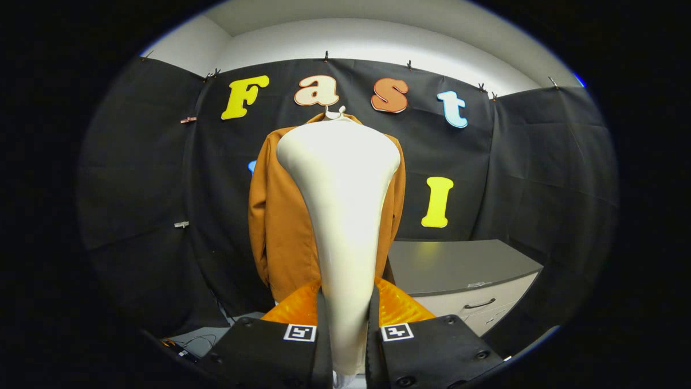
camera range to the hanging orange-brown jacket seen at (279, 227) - 49.9 cm
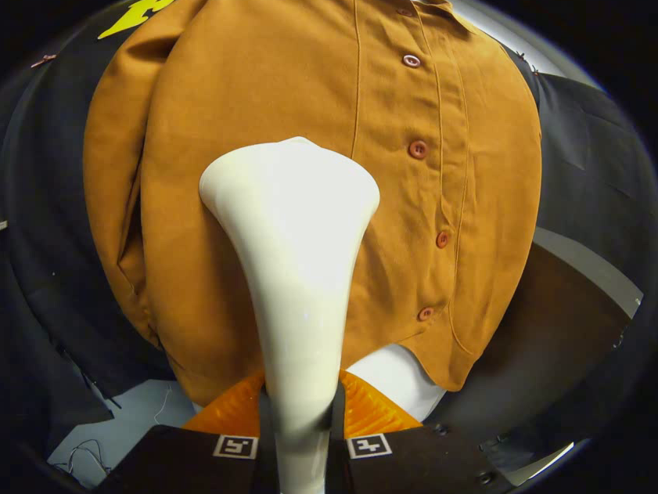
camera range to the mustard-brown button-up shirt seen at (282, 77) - 12.9 cm
